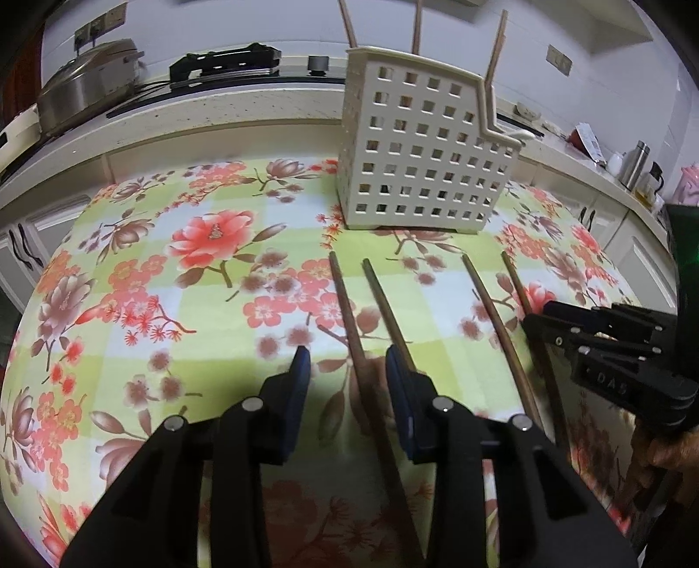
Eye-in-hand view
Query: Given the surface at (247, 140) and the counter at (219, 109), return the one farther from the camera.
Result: The more distant is the surface at (247, 140).
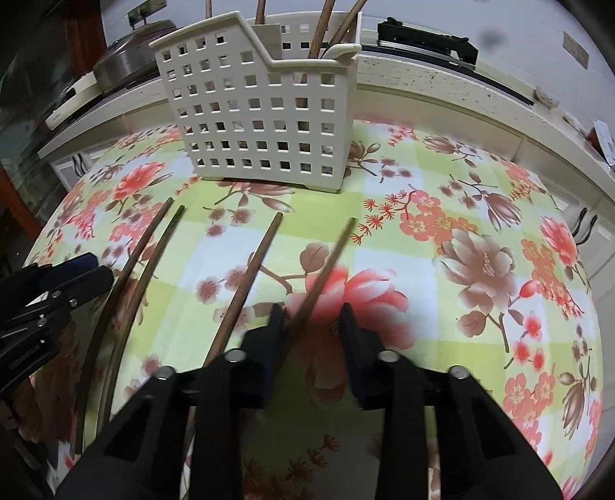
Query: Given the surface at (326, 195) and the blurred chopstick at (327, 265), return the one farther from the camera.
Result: The more distant is the surface at (326, 195).
